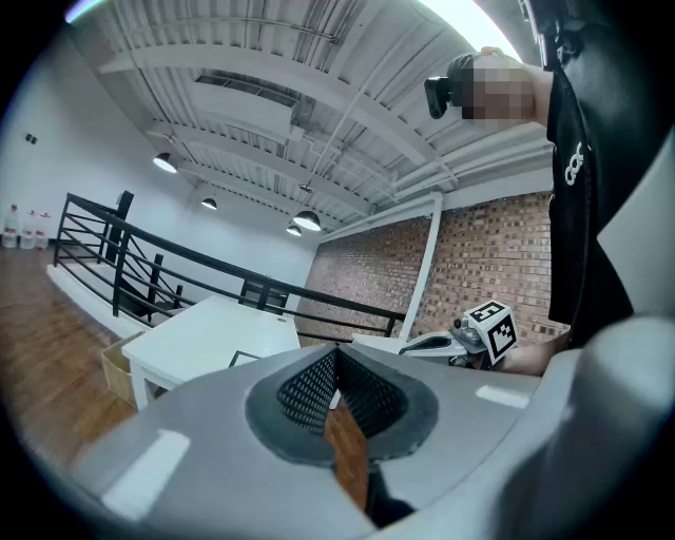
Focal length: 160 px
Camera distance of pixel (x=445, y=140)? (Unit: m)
~1.34 metres.

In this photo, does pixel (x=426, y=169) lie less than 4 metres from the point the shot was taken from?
Yep.

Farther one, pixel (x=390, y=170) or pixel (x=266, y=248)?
Pixel (x=266, y=248).

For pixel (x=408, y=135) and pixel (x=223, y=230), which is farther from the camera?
Pixel (x=223, y=230).

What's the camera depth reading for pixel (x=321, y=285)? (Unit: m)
~5.03 metres.

